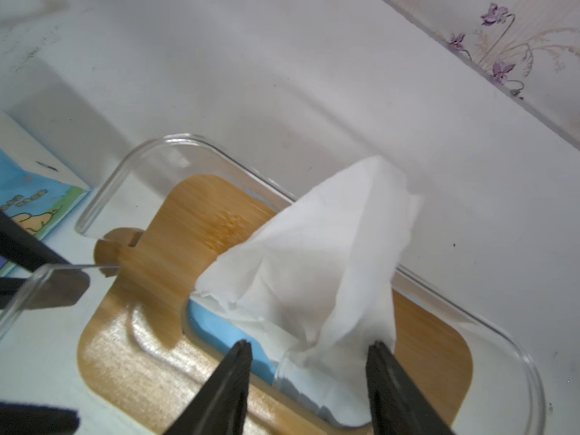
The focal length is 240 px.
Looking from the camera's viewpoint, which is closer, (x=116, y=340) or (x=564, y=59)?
(x=116, y=340)

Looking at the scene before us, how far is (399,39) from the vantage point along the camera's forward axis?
0.786 ft

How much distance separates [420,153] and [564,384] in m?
0.215

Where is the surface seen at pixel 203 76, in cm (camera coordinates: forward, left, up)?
(22.3, 7.6, 11.8)

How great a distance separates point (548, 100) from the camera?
25.0 centimetres

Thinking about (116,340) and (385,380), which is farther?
(116,340)

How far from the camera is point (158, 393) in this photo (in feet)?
0.378

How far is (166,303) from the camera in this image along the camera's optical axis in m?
0.120

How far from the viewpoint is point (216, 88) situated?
0.725 feet

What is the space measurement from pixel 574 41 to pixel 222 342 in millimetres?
374

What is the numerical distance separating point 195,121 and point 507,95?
30.8cm

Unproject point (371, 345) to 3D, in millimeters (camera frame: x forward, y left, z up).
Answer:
(97, -33, -48)

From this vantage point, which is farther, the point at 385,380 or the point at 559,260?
the point at 559,260

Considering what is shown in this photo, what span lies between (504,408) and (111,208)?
1.130 feet

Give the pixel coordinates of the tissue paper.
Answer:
(316, 263)

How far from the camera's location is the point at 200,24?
0.761 feet

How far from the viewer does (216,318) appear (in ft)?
0.394

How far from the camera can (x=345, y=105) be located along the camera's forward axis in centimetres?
22.4
